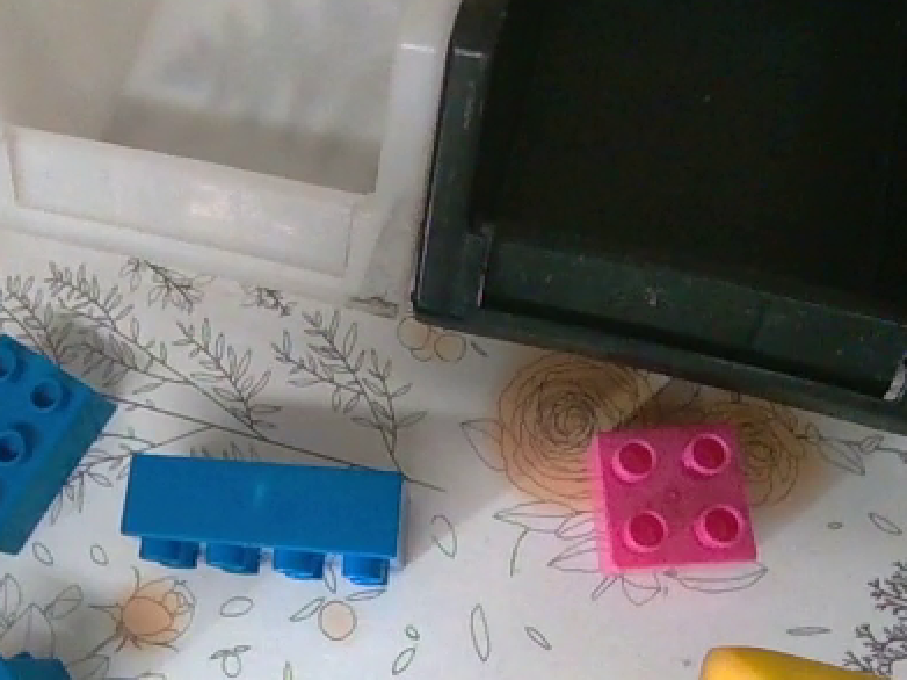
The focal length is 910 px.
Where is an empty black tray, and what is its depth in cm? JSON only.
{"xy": [509, 298], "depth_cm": 20.8}
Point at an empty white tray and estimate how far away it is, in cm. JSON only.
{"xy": [45, 147], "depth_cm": 22.6}
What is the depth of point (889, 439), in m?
0.220
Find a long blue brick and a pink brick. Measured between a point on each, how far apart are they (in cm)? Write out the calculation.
Long blue brick: pixel (265, 511), depth ≈ 20.4 cm
Pink brick: pixel (671, 495), depth ≈ 20.4 cm
Difference in the image plane ≈ 9.2 cm
Depth difference = 20.4 − 20.4 = 0.0 cm
Straight-line distance = √(difference in the image plane² + depth difference²) = √(9.2² + 0.0²) = 9.2 cm
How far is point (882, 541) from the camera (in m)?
0.213
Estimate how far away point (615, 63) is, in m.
0.260
